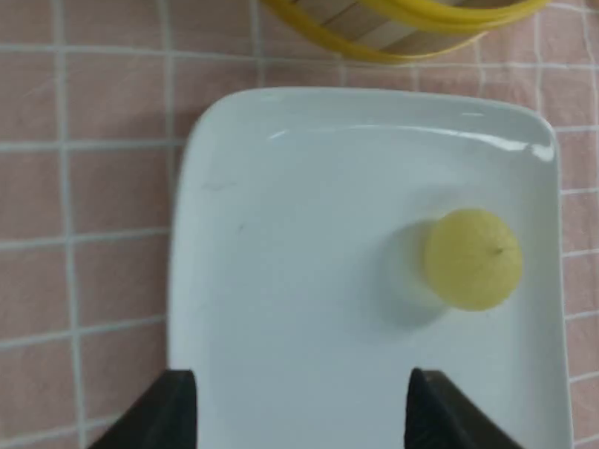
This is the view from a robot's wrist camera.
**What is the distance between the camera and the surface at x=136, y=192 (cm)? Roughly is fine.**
Its depth is about 30cm.

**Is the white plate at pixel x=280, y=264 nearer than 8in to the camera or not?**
No.

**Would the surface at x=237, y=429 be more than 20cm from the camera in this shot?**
Yes.

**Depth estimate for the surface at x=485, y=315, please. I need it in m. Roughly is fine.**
The surface at x=485, y=315 sits about 0.39m away.

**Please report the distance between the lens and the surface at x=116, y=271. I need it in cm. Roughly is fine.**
The camera is 29cm from the surface at x=116, y=271.

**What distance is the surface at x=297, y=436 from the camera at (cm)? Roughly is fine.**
The camera is 33cm from the surface at x=297, y=436.

